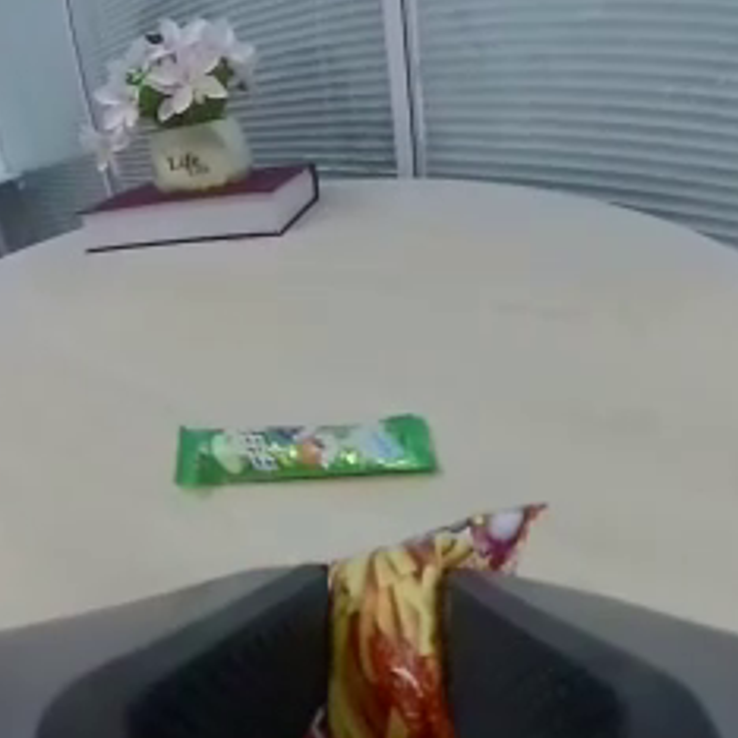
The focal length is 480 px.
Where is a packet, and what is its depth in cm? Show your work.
Position in the image: (395, 443)
Opposite edges: (176, 458), (431, 443)
Size in pixels = sqrt((431 - 176)^2 + (458 - 443)^2) = 255 px
Actual size ≈ 10.7 cm
Depth = focal length * actual size / size in pixels = 480 * 10.7 / 255 = 20.1 cm
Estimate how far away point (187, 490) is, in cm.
18.8
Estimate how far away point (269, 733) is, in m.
0.081
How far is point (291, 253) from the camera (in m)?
0.439
